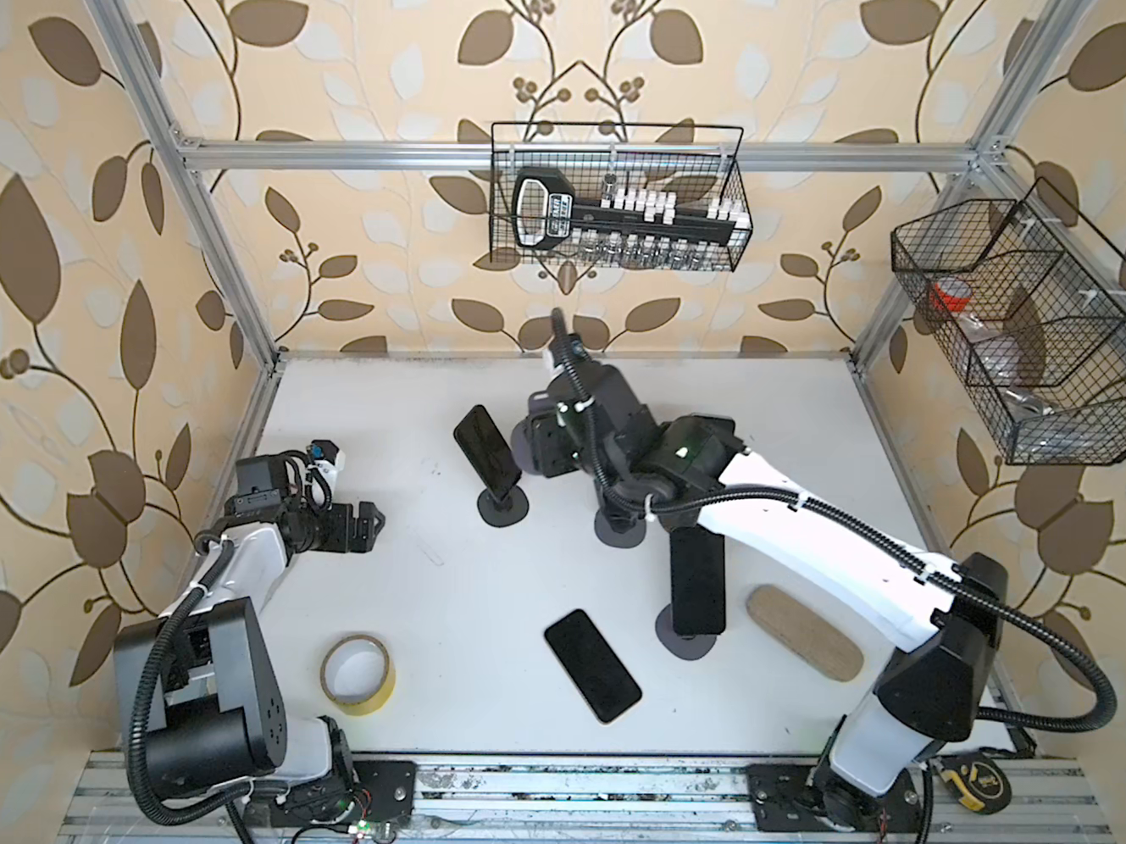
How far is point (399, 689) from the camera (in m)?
0.84
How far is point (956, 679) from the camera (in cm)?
41.9
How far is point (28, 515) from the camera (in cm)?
68.1
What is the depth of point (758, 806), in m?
0.74
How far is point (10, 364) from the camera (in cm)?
66.1
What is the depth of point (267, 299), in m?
1.17
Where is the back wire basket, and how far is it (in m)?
(645, 197), 0.825 m
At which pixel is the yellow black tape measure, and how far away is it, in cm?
(980, 785), 73.7 cm
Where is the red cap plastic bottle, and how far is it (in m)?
(952, 294), 0.891 m
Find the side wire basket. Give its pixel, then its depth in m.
(1070, 359), 0.743 m
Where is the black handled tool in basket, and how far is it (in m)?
(547, 213), 0.858 m
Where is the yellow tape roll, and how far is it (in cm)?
(361, 708), 82.6 cm
